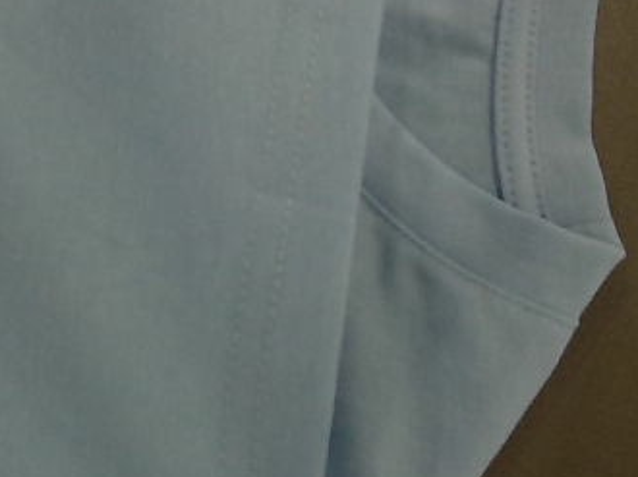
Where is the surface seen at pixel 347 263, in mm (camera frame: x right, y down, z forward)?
(6, 5, 187)

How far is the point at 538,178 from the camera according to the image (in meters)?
0.206

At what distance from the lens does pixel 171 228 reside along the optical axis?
0.584ft

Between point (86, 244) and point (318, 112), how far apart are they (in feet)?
0.182

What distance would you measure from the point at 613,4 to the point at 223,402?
5.09 inches

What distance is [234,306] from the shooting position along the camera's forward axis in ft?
0.590

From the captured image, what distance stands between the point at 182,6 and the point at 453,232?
2.96 inches

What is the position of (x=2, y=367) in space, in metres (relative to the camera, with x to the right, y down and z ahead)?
(-0.060, 0.025, 0.166)

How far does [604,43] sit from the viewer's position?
0.702ft

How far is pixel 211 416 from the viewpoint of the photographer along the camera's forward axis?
0.578ft

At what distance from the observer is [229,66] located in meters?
0.184

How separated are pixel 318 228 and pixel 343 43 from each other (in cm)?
4.1

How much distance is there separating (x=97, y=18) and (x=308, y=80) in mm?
46

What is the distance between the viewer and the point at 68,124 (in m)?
0.174

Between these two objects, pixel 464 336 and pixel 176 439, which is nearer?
pixel 176 439

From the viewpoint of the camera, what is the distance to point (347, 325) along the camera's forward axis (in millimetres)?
189

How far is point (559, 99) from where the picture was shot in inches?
8.23

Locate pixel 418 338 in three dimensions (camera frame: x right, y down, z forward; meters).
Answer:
(0.021, 0.021, 0.193)

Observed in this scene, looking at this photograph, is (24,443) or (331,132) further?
(331,132)

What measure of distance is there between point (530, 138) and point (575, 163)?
0.012 metres

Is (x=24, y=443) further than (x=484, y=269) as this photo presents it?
No
